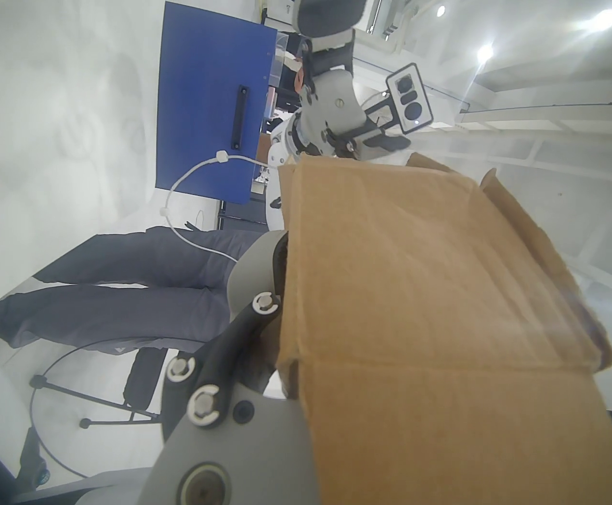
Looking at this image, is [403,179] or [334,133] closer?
[403,179]

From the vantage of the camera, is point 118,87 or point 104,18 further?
point 118,87

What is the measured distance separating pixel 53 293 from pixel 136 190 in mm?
745

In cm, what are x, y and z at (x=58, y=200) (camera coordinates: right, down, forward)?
(-27.1, -5.7, 22.6)

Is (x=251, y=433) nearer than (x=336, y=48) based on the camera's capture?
Yes

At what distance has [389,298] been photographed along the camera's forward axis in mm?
70

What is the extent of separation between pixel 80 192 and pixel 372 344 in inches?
14.37

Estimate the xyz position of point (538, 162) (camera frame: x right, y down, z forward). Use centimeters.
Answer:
(438.6, -168.4, 416.3)

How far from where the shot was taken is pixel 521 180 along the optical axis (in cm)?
444.2

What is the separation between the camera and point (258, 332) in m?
0.079

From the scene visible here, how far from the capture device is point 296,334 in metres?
0.062

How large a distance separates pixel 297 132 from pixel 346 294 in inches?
10.31

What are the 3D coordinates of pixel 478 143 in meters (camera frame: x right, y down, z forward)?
(4.031, -2.551, 5.311)

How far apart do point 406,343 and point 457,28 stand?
22.692 ft

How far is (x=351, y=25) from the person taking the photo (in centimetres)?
17.7

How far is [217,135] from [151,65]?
0.638 ft

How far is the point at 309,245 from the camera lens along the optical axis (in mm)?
77

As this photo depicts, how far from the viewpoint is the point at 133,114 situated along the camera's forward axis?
0.336 m

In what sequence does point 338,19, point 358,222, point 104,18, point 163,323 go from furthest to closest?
point 163,323, point 104,18, point 338,19, point 358,222

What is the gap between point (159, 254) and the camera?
80.4 cm

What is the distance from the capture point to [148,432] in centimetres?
197.2

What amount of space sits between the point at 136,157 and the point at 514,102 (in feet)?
21.802

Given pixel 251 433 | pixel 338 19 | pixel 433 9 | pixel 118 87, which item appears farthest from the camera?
pixel 433 9
